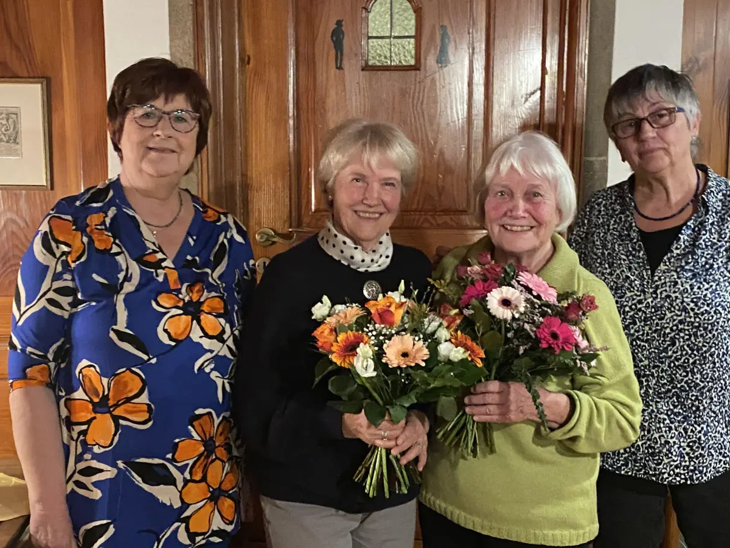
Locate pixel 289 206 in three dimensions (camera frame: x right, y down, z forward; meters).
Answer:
(-0.26, -0.24, 2.22)

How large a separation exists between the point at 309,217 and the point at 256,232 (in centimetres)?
19

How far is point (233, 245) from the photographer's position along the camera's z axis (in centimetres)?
148

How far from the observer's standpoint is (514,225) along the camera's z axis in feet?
4.53

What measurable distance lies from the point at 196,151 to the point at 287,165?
2.51ft

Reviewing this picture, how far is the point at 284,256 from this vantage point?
1409 millimetres

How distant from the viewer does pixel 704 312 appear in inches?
57.0

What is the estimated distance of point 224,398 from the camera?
1.39 meters

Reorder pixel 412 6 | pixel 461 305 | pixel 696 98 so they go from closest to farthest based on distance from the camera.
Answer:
pixel 461 305, pixel 696 98, pixel 412 6

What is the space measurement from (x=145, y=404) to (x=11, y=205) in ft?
4.43

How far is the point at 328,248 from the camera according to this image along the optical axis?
141 centimetres

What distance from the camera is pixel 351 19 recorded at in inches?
84.2

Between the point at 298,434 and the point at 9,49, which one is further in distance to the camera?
the point at 9,49

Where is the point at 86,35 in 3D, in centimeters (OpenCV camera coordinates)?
(-93, -80, 214)

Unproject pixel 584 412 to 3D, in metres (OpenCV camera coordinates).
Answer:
(0.44, 0.28, 1.27)

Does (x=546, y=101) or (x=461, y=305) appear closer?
(x=461, y=305)

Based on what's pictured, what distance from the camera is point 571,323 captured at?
119 cm

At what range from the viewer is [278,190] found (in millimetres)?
2217

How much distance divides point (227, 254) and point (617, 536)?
1.15 meters

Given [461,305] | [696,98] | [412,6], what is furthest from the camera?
[412,6]

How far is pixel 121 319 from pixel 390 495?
0.67 meters

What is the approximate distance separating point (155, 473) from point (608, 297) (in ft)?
3.39
